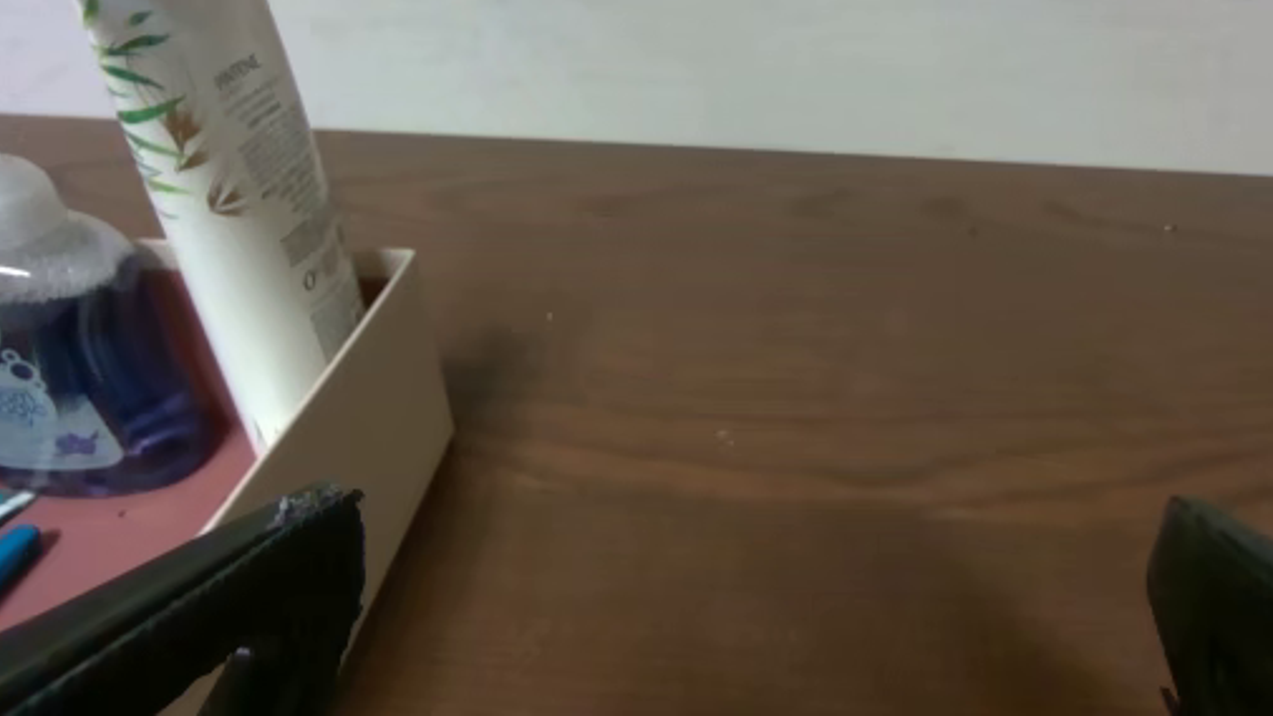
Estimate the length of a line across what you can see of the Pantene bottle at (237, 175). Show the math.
Physical size ≈ 4.7 cm
Opposite edges: (156, 202), (314, 150)
Size in the image = √((314 - 156)² + (202 - 150)²) = 166 px
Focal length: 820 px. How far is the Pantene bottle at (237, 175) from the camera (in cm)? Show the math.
Depth = focal length · physical size / size in the image = 820 · 4.7 / 166 = 23.2 cm
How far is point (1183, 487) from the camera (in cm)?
33.3
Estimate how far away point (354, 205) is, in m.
0.530
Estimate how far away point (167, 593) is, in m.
0.066
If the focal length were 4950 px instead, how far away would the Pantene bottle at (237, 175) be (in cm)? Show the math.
Depth = focal length · physical size / size in the image = 4950 · 4.7 / 166 = 140.2 cm
